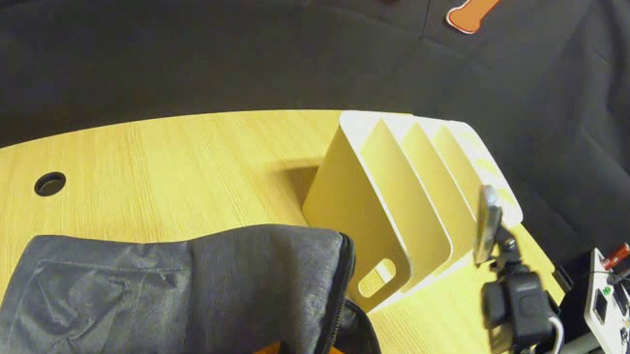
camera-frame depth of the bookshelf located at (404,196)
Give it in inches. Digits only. 16.1
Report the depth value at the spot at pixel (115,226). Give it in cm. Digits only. 35.5
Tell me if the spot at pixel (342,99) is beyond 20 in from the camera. yes
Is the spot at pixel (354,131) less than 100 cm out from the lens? yes
